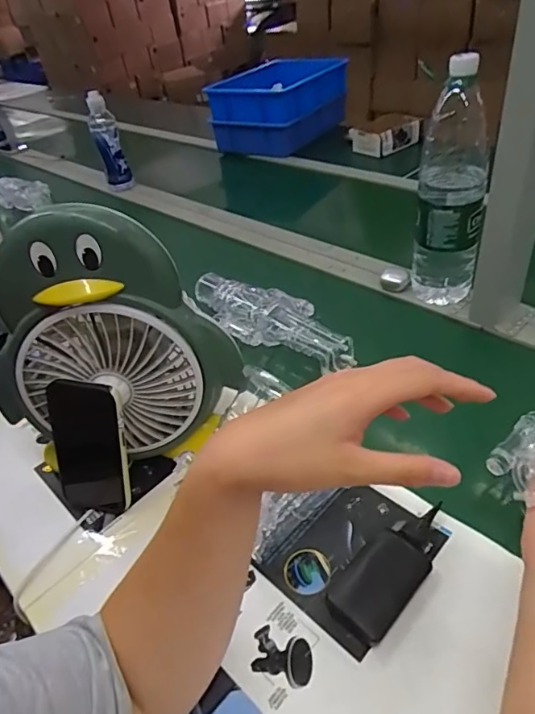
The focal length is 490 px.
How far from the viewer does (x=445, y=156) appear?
65.7 cm

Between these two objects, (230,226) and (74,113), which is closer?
(230,226)

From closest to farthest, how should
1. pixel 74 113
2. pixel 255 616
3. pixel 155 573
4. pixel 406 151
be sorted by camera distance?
pixel 155 573
pixel 255 616
pixel 406 151
pixel 74 113

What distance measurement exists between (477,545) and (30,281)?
467 millimetres

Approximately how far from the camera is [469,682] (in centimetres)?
35.1

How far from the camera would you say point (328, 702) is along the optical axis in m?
0.373

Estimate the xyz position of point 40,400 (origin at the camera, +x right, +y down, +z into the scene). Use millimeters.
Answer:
(-236, 46, 511)

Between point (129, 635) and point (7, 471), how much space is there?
36.8 centimetres

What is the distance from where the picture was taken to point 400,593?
16.68 inches

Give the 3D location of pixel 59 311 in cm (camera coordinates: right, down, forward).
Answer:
(-19.1, -4.2, 45.1)

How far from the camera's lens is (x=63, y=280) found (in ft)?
1.448

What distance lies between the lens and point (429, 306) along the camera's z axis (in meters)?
0.760

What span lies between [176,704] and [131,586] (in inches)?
3.51

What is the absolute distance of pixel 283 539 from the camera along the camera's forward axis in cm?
48.0

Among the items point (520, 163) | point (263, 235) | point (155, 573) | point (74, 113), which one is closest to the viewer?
point (155, 573)

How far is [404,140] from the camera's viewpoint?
1.285 m

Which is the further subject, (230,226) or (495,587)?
(230,226)

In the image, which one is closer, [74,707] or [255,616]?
[74,707]

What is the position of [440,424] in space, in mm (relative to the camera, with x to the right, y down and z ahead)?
(328, 128, 933)

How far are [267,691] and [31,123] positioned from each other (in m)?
2.740

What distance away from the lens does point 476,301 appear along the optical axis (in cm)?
73.8

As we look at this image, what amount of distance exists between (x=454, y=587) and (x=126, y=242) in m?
0.408

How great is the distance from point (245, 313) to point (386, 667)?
48.2 centimetres
